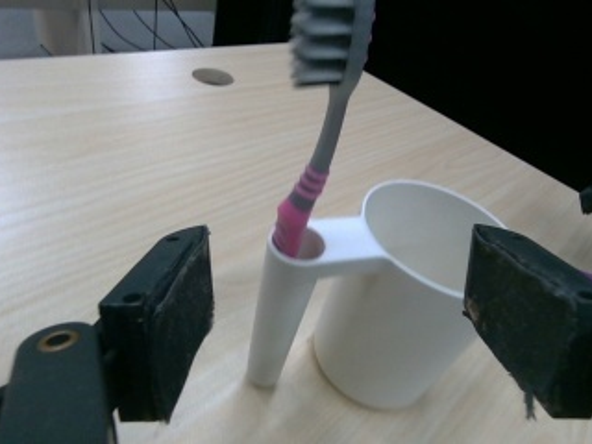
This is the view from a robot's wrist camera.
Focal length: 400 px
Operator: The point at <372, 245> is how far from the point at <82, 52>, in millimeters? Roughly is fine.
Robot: about 1755mm
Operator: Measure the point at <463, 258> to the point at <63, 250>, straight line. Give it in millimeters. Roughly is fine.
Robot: about 227mm
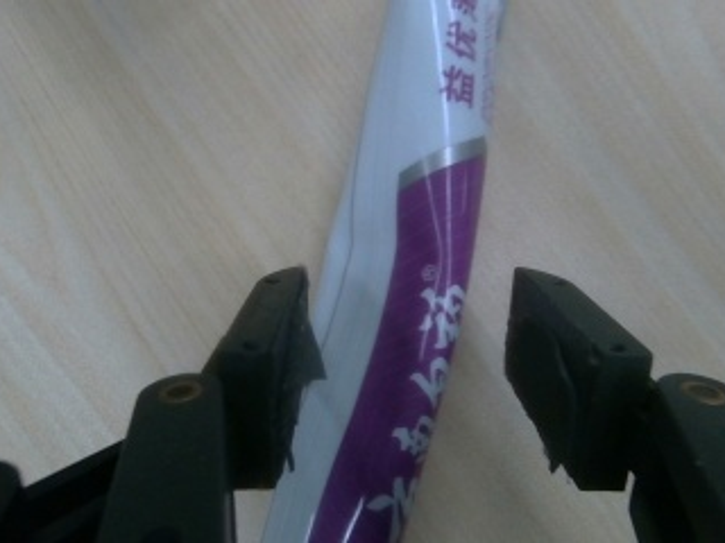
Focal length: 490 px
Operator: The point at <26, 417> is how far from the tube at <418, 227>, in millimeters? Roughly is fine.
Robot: about 114mm
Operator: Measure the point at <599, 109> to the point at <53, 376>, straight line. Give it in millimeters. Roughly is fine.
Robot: about 164mm
